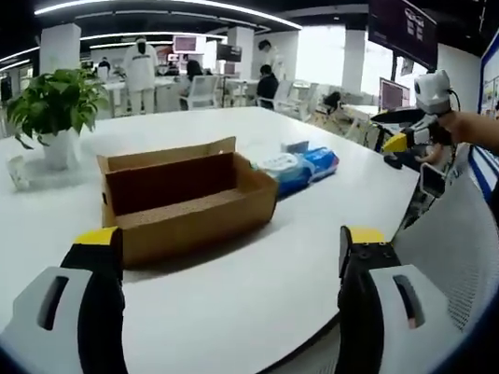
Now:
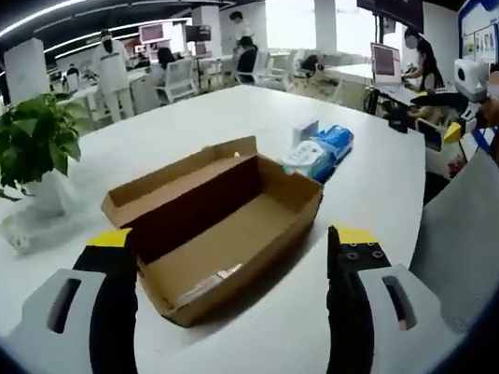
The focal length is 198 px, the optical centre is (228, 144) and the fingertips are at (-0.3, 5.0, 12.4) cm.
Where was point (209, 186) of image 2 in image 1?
[185, 167]
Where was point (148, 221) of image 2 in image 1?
[126, 180]
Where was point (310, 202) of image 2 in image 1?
[257, 191]
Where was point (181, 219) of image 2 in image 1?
[155, 186]
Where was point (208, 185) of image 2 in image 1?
[184, 165]
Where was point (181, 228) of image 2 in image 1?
[153, 194]
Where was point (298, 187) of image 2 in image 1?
[261, 182]
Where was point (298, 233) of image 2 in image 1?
[251, 221]
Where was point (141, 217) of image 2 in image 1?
[121, 173]
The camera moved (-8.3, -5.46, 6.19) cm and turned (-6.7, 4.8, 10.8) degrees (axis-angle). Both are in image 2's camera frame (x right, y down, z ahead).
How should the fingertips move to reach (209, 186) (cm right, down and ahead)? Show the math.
Match in image 1: (185, 167)
Lens distortion: small
Without the rotation = (185, 167) rotated by (6.7, -4.8, -10.8) degrees = (171, 153)
Disparity in x = 171 - 209 = -38 px
Pixels from centre = 171 - 228 = -57 px
Depth = (focal length × move right - pixels from centre × move ahead) / disparity = (198 × (-8.3) - (-57) × 6.19) / (-38) = (-1643.4 - (-352.83)) / (-38) = -1290.57 / (-38) = 34.0 cm
Right of the camera = (x - centre x) × depth / focal length = (209 - 228) × 34.0 / 198 = -3.3 cm
Down from the camera = (y - centre y) × depth / focal length = (186 - 144) × 34.0 / 198 = 7.2 cm
From the fingertips = (right, down, depth) - fingertips = (-3.3, 7.2, 34.0) - (-0.3, 5.0, 12.4) = (-3.0, 2.2, 21.6) cm
Would closing now pinch that exact spot? no
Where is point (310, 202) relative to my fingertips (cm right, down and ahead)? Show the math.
Match in image 1: (257, 191)
Lens distortion: too large to triangulate
Depth by eye ≈ 25.8 cm
Right of the camera ≈ 11.8 cm
Down from the camera ≈ 8.5 cm
From the fingertips = (right, down, depth) - fingertips = (11.8, 8.5, 25.8) - (-0.3, 5.0, 12.4) = (12.1, 3.5, 13.4) cm
Would closing now pinch that exact spot? no
